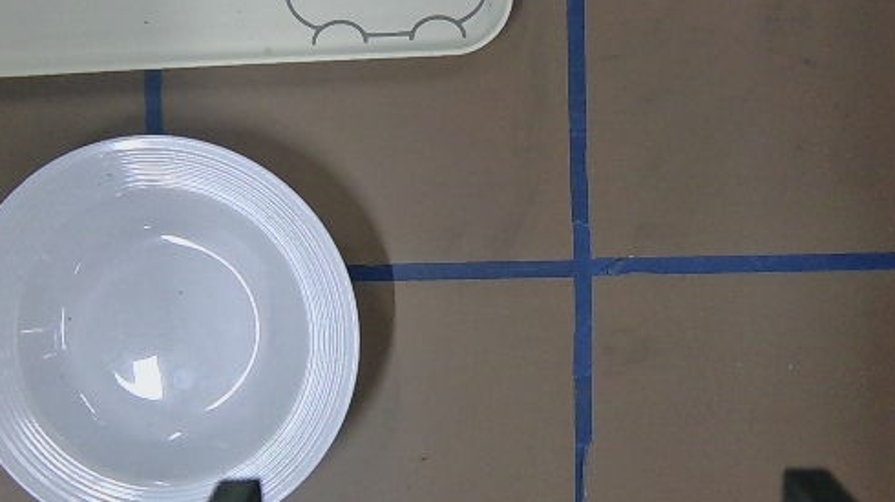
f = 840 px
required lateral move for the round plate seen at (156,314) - Left.
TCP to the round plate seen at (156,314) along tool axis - 32.0 cm.
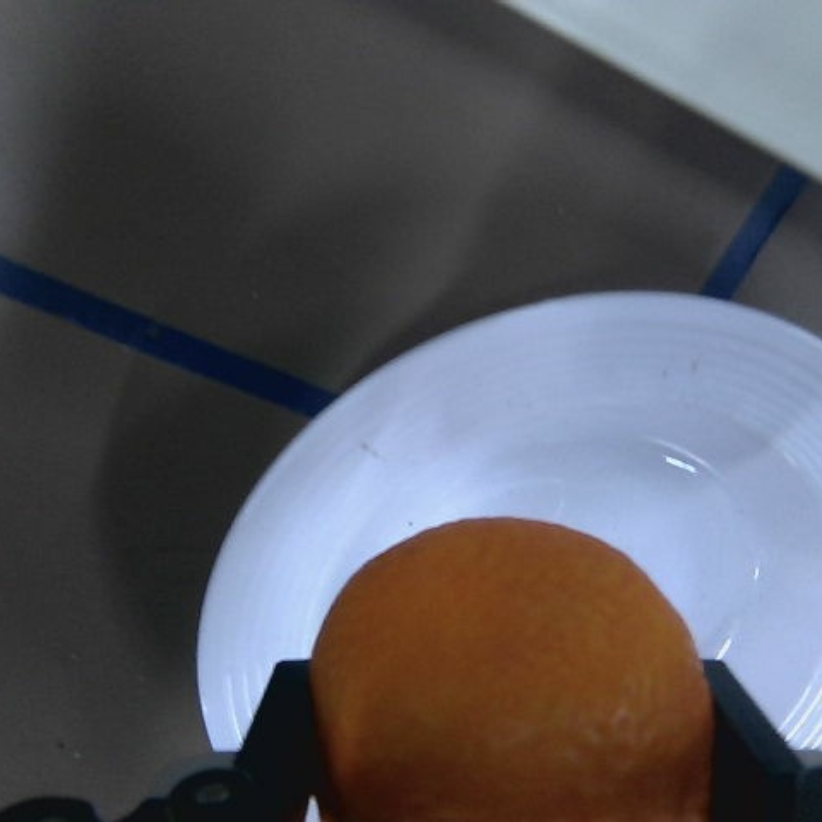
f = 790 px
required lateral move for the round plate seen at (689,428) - Right.
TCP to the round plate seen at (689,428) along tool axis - 7.0 cm.
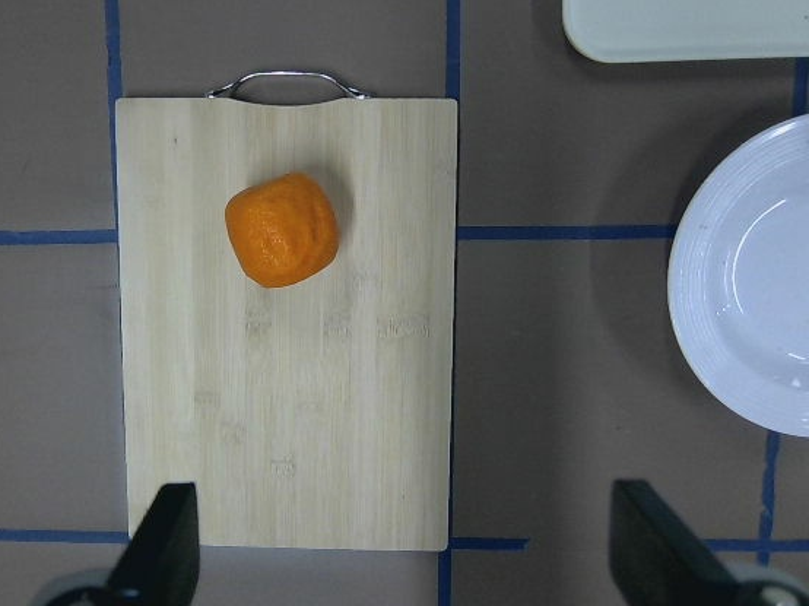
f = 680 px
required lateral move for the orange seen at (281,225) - Left.
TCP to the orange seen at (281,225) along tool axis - 26.7 cm.
